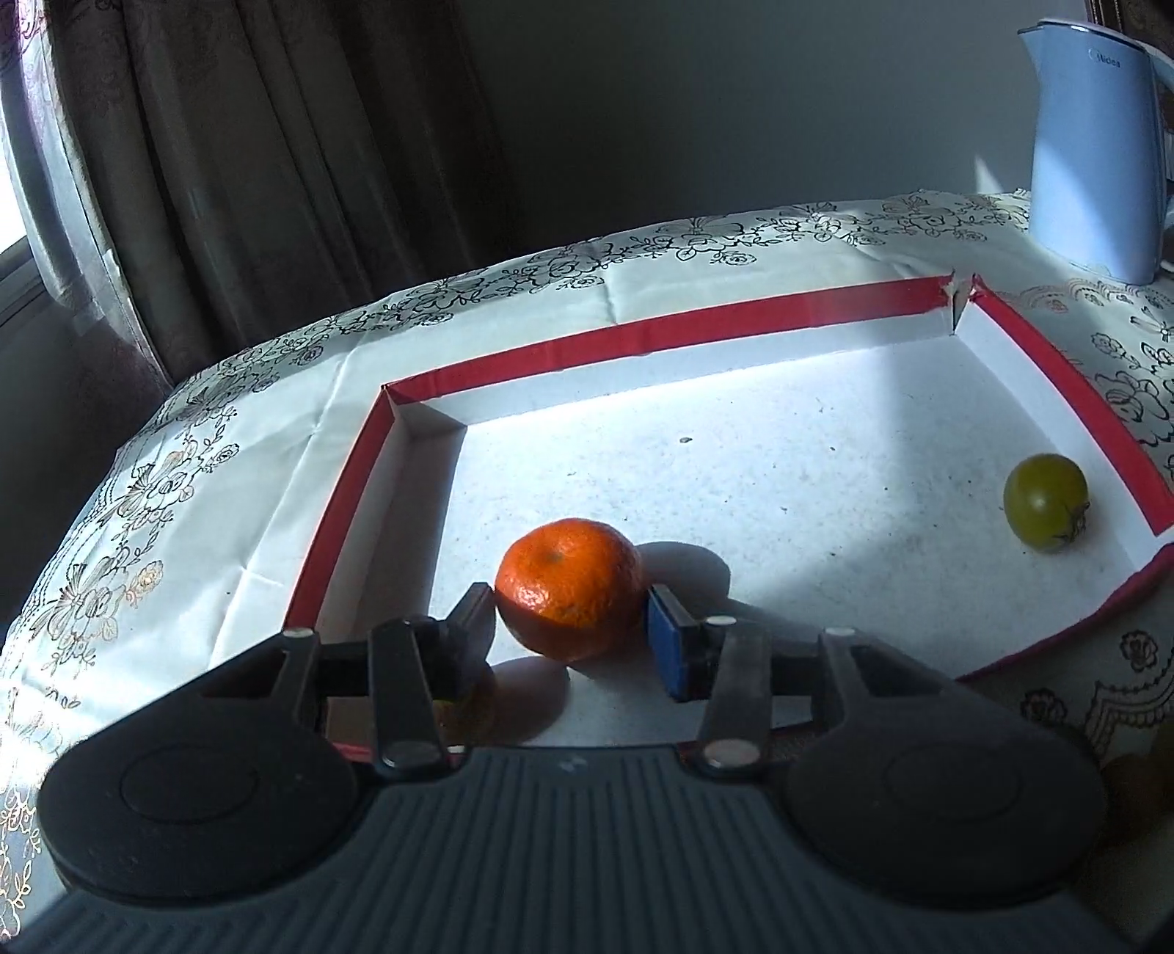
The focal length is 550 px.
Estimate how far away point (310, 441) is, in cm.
31.3
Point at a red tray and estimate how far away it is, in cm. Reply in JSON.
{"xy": [345, 506], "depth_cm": 21.2}
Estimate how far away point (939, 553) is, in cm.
15.8
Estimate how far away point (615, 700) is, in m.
0.150
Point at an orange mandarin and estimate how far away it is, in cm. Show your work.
Position in the image: (570, 585)
Edges: (502, 618), (643, 562)
Size in pixels = sqrt((643 - 502)**2 + (618 - 562)**2) = 152 px
True size ~ 4.1 cm
Depth = focal length * true size / size in pixels = 550 * 4.1 / 152 = 14.8 cm
